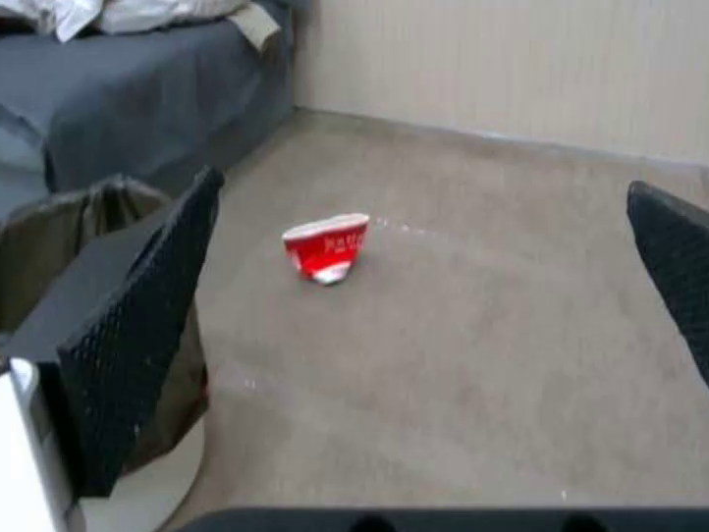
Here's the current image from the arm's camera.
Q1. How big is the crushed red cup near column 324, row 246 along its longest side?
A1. close to 13.3 cm

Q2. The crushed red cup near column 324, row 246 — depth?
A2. 88.6 cm.

